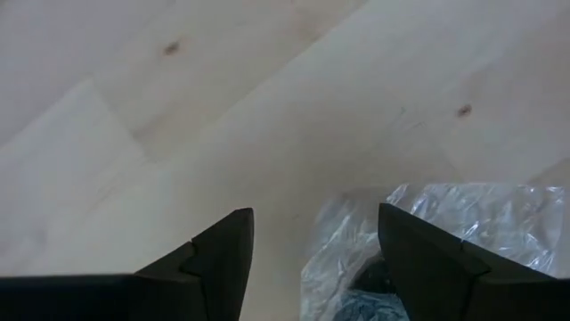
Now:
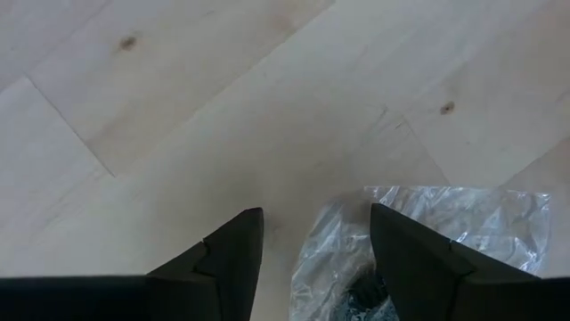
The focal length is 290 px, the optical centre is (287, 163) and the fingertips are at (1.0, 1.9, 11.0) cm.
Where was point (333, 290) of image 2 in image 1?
[340, 284]
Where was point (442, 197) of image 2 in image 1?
[450, 193]
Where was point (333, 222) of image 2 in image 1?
[338, 218]
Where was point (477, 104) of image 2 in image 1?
[495, 107]
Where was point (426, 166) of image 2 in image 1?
[437, 164]
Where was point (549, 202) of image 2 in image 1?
[563, 195]
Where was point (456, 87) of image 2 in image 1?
[474, 91]
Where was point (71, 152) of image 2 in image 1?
[118, 143]
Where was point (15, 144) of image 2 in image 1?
[74, 135]
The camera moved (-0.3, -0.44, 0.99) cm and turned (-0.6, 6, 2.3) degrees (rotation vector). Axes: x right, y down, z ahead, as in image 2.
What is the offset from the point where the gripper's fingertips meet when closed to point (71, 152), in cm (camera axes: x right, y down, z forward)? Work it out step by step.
In image 1: (118, 143)
Lens distortion: small, but the shift is too small to rely on once the turn is undone
Depth ≈ 10.0 cm
Right of the camera = (x − centre x) × depth / focal length = (71 − 287) × 10.0 / 290 = -7.4 cm
Down from the camera = (y − centre y) × depth / focal length = (152 − 163) × 10.0 / 290 = -0.4 cm
Offset = (right, down, depth) − fingertips = (-7.4, -0.4, 10.0) − (1.0, 1.9, 11.0) = (-8.4, -2.3, -1.0) cm
Between the fingers? no
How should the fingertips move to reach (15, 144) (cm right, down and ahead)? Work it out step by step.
In image 1: (74, 135)
Lens distortion: small
Without the rotation = (74, 135) rotated by (0.6, -6, -2.3) degrees = (22, 139)
Shift in x = 22 − 15 = 7 px, too small to triangulate
Depth ≈ 9.9 cm
Right of the camera = (x − centre x) × depth / focal length = (15 − 287) × 9.9 / 290 = -9.3 cm
Down from the camera = (y − centre y) × depth / focal length = (144 − 163) × 9.9 / 290 = -0.6 cm
Offset = (right, down, depth) − fingertips = (-9.3, -0.6, 9.9) − (1.0, 1.9, 11.0) = (-10.3, -2.5, -1.1) cm
Between the fingers? no
